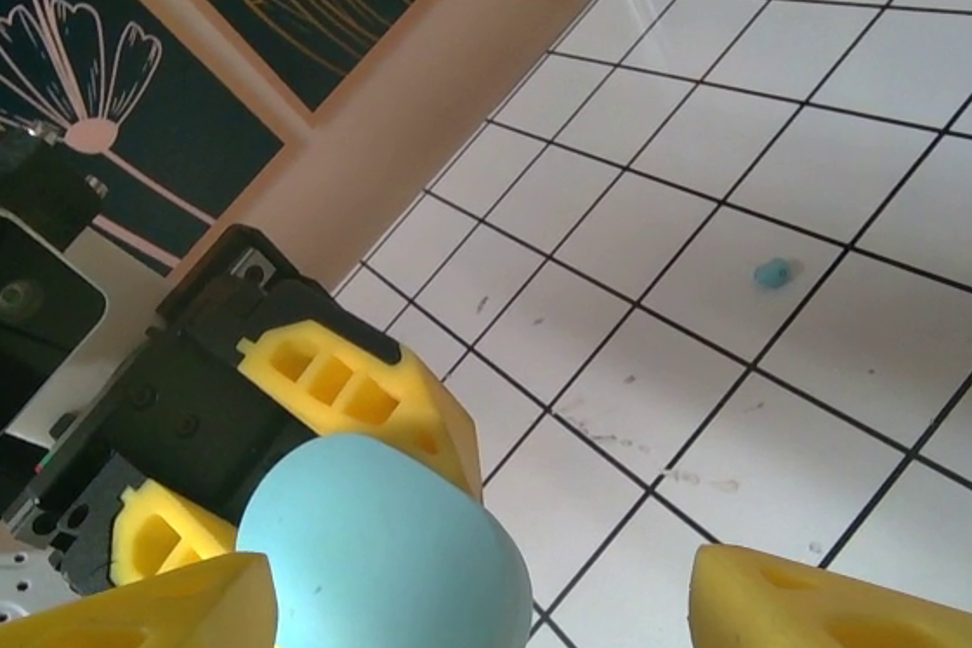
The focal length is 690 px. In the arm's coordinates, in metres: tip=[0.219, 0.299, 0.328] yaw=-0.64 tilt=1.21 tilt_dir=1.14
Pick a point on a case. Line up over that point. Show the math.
Case: pixel (380, 577)
Going straight down, the gripper lands: below the image
Error right in the image ≈ -0.025 m
Error up in the image ≈ 0.008 m
Image right, in the arm's axes = (cos(yaw), sin(yaw)) = (cos(-0.64), sin(-0.64)) = (0.802, -0.597)
Image up, in the arm's axes = (-sin(yaw), cos(yaw)) = (0.597, 0.802)
Move = error right * image right + error up * image up = -0.025 * (0.802, -0.597) + 0.008 * (0.597, 0.802) = (-0.015, 0.021) m
New position = tip + move = (0.219, 0.299) + (-0.015, 0.021) = (0.204, 0.320) m
Distance to move = sqrt((-0.015)^2 + 0.021^2) = 0.026 m
Lined up already (within 0.02 m)? 0.026 >= 0.02, so no
